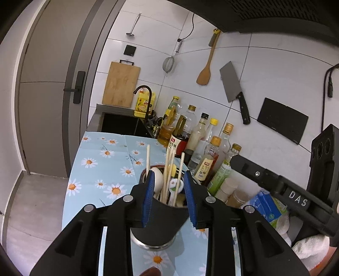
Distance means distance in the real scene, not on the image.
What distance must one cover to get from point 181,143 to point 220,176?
247mm

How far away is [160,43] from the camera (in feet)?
2.94

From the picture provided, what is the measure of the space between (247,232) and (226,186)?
366 millimetres

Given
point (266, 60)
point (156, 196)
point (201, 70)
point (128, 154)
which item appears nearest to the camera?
point (156, 196)

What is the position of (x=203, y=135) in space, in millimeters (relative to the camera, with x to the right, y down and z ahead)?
(139, -26, 544)

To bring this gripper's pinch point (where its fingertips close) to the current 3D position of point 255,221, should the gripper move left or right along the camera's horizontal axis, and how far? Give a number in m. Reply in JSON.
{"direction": "right", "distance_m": 0.051}

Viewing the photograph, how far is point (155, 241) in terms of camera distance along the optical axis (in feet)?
0.67

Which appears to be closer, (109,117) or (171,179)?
(171,179)

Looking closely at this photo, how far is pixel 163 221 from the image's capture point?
0.556 feet

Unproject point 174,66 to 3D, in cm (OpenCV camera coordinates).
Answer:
(3.4, -60.8, 93.2)

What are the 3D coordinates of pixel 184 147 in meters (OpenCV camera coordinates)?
(0.065, 0.026, 0.614)

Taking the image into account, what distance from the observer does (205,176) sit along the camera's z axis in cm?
45.1

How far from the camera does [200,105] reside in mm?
641

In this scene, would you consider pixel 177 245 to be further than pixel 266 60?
No

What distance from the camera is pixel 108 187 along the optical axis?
0.34 meters

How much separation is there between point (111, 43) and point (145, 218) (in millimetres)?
1171

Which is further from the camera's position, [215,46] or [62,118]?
[62,118]

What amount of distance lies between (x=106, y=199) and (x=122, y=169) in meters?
0.14

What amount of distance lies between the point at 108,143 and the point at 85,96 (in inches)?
26.24

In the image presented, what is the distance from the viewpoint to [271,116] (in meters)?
0.32

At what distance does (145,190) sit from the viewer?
0.09 meters

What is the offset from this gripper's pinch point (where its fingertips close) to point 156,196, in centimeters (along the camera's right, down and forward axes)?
(-2.5, 6.3, 9.3)

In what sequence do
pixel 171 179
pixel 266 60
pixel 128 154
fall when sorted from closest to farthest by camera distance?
pixel 171 179
pixel 266 60
pixel 128 154

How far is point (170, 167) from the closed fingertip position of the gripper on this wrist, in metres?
0.11

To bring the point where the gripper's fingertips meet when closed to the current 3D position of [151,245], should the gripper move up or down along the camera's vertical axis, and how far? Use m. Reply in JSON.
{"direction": "down", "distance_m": 0.184}

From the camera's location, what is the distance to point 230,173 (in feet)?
1.47
